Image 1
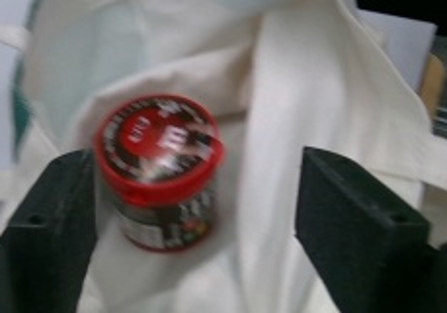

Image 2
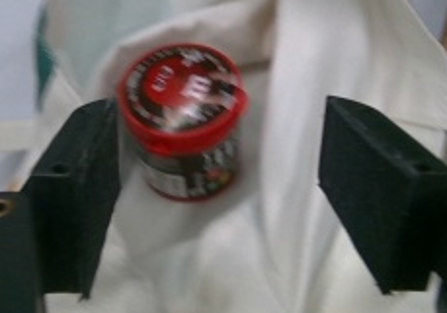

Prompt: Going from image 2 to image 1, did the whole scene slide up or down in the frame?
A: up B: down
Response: B

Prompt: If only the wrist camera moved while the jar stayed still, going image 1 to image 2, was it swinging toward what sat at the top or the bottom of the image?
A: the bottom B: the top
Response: A

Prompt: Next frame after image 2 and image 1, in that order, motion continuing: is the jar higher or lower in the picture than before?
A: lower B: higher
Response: A

